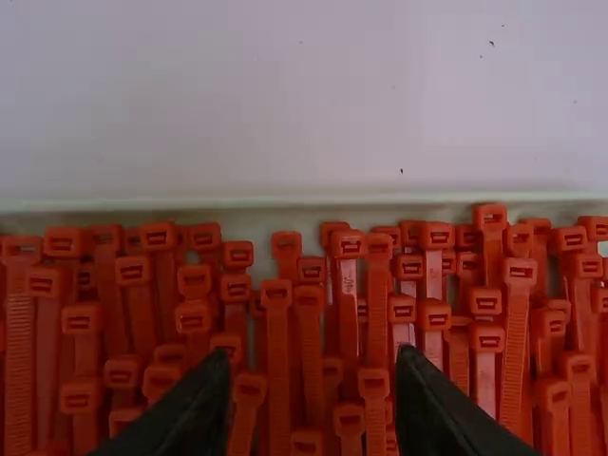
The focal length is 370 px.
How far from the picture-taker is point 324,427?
0.110 m

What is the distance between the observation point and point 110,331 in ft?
0.345

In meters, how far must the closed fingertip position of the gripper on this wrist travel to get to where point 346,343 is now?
0.022

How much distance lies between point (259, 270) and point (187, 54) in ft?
0.254

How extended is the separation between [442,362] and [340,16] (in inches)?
4.92

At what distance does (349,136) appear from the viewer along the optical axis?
0.428 feet

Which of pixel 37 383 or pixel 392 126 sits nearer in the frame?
pixel 37 383

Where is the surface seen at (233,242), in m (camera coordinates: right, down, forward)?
(-0.024, 0.003, 0.114)

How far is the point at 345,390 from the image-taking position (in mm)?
113

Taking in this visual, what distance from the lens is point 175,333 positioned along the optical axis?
0.356 ft

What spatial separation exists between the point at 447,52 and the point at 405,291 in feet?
0.299

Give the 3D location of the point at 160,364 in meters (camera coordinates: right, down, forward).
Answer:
(-0.043, 0.037, 0.103)

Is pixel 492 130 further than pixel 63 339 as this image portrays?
Yes

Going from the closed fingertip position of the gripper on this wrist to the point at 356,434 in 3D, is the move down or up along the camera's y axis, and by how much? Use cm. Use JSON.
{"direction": "down", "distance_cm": 2.6}

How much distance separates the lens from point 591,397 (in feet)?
0.390

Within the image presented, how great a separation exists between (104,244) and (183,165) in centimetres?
3.5

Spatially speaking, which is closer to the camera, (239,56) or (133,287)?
(133,287)

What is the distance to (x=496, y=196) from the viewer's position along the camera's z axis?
4.82 inches

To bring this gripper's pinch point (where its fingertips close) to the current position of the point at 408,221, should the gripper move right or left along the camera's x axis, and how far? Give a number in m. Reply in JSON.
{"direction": "right", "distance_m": 0.031}

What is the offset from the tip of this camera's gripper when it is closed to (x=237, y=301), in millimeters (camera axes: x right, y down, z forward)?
(-23, -13, 16)

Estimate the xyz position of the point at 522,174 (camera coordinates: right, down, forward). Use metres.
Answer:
(0.079, -0.021, 0.138)

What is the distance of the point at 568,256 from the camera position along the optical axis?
0.124 metres

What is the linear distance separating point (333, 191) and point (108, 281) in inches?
2.95

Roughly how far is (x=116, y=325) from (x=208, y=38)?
9.8 centimetres

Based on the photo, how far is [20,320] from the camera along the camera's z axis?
10.1 cm
